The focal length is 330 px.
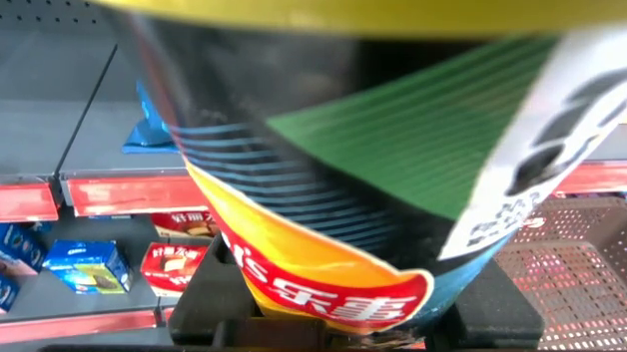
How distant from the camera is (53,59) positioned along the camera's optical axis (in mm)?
413

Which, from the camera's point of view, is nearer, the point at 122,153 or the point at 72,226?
the point at 122,153

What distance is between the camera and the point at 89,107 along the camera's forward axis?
37.2 centimetres

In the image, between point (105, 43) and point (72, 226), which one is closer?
point (105, 43)

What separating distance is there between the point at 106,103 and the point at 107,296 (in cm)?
41.7

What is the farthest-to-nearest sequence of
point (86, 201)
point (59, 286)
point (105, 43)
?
point (59, 286) → point (105, 43) → point (86, 201)

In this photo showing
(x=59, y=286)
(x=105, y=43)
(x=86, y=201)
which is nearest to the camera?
(x=86, y=201)

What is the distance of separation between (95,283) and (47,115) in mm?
357

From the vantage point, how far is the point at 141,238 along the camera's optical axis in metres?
0.648

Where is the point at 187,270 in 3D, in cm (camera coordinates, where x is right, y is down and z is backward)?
(-21.2, 16.0, -55.4)

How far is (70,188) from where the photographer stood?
308 mm

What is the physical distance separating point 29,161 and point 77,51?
0.614 ft

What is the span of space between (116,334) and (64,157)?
46.2cm

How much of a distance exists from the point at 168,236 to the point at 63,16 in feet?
1.317

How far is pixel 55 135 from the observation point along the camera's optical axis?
13.37 inches

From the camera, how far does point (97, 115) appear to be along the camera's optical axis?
36.1 centimetres

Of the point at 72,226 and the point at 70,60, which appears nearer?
the point at 70,60

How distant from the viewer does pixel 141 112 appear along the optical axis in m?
0.368

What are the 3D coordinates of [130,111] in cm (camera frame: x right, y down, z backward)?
(-20.5, -7.3, -36.8)

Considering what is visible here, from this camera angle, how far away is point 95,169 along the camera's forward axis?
1.034 feet

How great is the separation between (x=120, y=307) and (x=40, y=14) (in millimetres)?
488

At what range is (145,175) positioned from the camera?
12.37 inches

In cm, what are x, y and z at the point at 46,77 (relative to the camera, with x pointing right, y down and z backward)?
(-32.0, -11.9, -39.3)
